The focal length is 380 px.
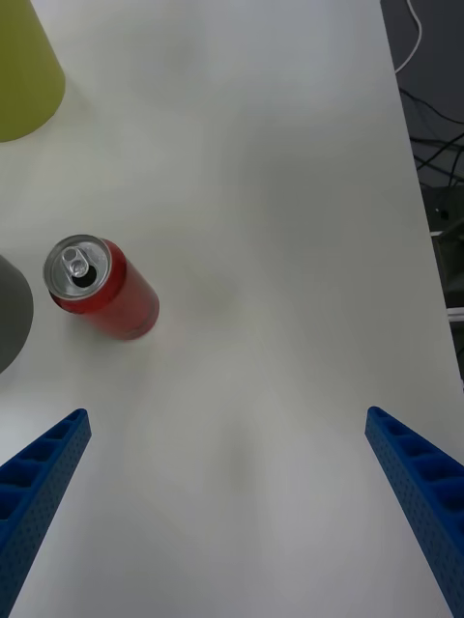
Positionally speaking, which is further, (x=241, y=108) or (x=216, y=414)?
(x=241, y=108)

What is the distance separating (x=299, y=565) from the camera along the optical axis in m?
0.33

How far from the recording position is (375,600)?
324 mm

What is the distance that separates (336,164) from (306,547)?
40.2 centimetres

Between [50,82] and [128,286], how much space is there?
351mm

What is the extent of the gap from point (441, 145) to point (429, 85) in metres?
0.28

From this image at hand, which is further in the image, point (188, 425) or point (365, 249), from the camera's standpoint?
point (365, 249)

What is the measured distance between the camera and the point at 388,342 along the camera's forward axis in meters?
0.38

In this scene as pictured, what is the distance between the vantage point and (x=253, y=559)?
33.7 cm

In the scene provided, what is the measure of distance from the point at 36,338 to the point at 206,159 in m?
0.28

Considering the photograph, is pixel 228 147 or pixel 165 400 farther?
pixel 228 147

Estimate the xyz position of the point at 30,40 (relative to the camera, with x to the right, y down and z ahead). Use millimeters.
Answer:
(-227, -308, 427)

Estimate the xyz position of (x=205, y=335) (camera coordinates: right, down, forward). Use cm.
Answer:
(-2.6, 2.5, 39.7)

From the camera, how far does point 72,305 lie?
28.6 cm

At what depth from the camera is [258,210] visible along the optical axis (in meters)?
0.43

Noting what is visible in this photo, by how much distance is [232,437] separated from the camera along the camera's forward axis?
367mm

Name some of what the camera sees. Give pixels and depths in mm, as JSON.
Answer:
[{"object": "can", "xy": [101, 290], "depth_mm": 285}, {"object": "green bin", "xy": [27, 68], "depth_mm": 435}, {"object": "tabletop", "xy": [290, 241], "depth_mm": 420}]

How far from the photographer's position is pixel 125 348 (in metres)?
0.40
